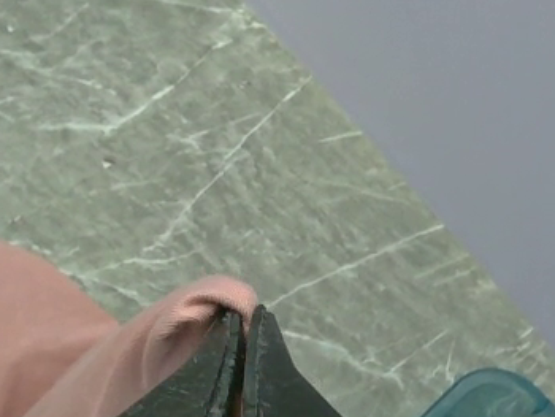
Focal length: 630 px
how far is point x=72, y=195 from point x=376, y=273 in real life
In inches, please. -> The distance is about 12.9 in.
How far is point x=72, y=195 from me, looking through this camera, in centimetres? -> I'd say 58.8 cm.
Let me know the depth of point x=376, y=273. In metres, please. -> The depth is 0.684 m.
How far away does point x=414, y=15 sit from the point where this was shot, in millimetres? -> Depth: 650 mm.
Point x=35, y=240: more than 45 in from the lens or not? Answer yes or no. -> no
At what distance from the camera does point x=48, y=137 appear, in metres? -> Point x=48, y=137 sits about 0.605 m away.
